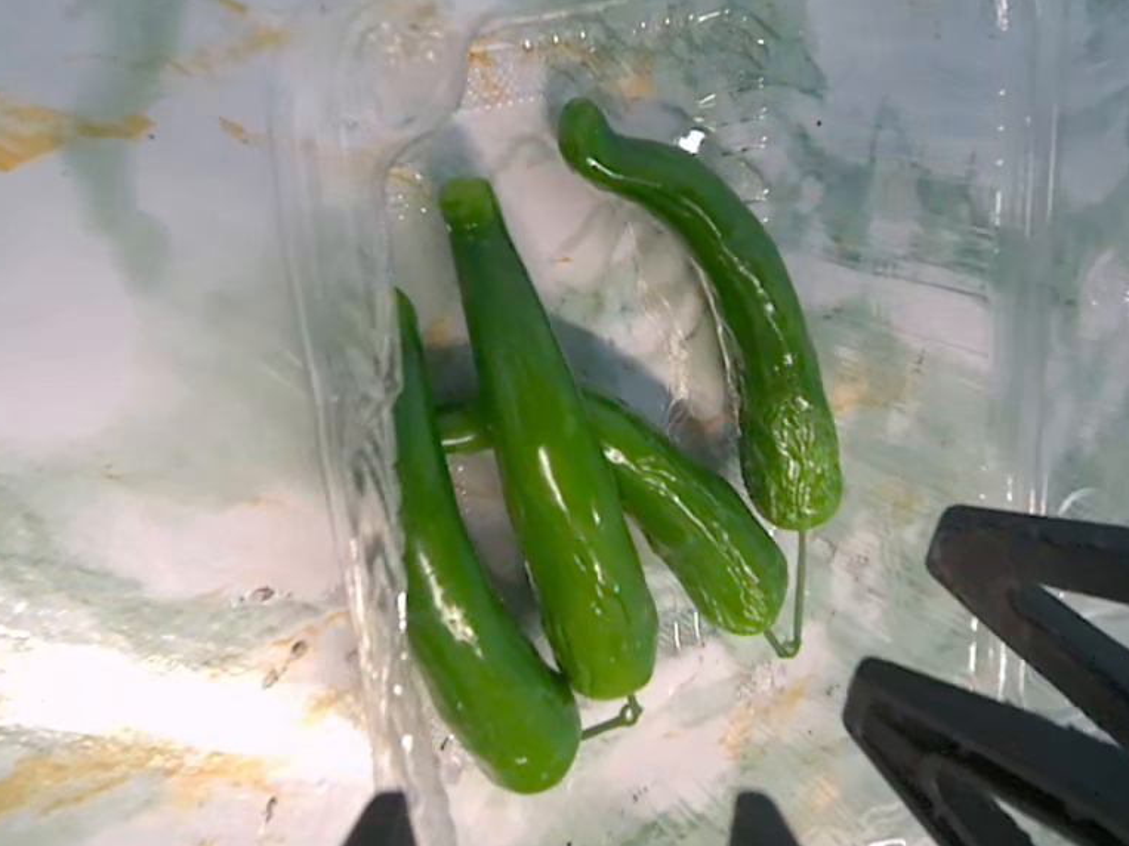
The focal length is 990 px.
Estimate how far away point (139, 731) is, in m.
0.17
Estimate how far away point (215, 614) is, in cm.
17.2
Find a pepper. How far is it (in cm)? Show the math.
Location: (557, 478)
Opposite edges: (462, 180), (624, 695)
Size in pixels = sqrt((624 - 462)^2 + (695 - 180)^2) = 540 px
Physical size: about 9.8 cm
Depth = focal length * physical size / size in pixels = 990 * 9.8 / 540 = 18.0 cm
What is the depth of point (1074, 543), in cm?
14.8
